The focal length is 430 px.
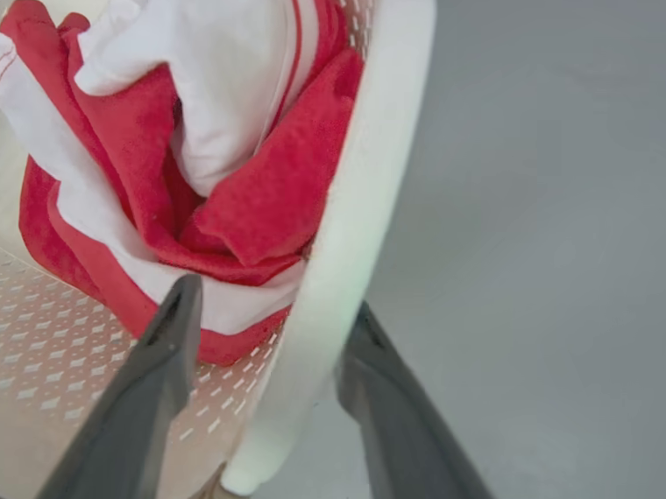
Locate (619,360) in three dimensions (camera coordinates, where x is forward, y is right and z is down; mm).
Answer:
(254, 150, 59)

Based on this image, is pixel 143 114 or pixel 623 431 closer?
pixel 143 114

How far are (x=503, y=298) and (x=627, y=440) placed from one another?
0.099 meters

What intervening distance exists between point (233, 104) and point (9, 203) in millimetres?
226

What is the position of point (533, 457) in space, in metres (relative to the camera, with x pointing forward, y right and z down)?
(0.262, 0.112, 0.118)

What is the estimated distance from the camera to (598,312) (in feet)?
0.839

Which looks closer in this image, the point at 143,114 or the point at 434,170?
the point at 143,114

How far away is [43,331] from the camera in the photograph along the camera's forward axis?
228mm

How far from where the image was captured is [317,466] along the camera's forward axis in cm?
26.4

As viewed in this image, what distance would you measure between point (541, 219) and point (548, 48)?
0.292 ft

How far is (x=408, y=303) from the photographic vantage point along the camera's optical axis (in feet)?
0.874

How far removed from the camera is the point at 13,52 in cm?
20.1

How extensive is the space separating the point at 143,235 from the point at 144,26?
87 millimetres

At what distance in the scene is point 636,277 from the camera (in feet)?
0.834

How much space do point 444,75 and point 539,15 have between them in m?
0.054

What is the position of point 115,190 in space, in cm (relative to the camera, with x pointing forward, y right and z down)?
(19.0, -10.2, -2.8)

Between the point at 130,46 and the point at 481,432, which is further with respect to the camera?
the point at 481,432

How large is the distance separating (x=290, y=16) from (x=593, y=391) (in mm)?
245

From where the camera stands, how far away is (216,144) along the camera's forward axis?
0.602ft

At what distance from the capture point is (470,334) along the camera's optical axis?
26.3 centimetres

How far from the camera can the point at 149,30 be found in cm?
16.6
